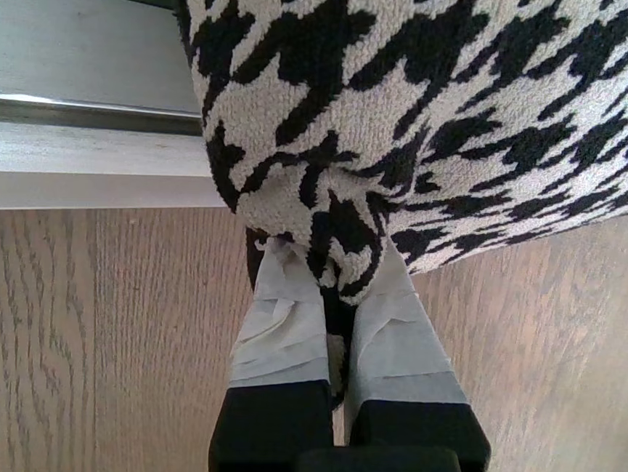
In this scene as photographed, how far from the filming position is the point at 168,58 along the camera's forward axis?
17.6 centimetres

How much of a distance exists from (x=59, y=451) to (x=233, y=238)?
0.506ft

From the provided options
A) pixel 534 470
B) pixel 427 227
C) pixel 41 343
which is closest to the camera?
pixel 427 227

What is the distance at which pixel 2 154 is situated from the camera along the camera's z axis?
6.16 inches

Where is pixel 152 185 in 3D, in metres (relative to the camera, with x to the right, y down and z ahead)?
(-0.069, -0.021, 0.197)

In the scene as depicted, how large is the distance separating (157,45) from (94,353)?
6.59 inches

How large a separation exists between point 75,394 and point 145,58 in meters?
0.18

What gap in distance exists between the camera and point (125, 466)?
0.913 ft

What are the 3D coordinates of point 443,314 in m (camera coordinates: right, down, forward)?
(0.117, 0.072, 0.443)

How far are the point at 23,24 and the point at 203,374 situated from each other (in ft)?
0.72

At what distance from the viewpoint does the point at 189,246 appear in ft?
0.89

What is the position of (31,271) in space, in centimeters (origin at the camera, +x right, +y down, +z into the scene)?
(-13.8, 1.7, 22.1)

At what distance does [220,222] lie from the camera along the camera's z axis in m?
0.28

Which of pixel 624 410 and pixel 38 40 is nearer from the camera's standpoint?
pixel 38 40

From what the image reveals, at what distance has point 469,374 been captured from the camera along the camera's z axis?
0.50 m

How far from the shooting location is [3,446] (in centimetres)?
23.2

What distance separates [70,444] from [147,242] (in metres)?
0.12

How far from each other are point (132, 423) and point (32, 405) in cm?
5.9

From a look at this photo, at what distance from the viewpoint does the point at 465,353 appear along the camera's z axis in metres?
0.48

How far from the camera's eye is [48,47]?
0.15 meters

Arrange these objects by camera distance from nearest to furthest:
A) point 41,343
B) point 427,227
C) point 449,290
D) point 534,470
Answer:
point 427,227 < point 41,343 < point 449,290 < point 534,470

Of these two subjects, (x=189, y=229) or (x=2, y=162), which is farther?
(x=189, y=229)

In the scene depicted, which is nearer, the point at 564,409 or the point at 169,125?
the point at 169,125
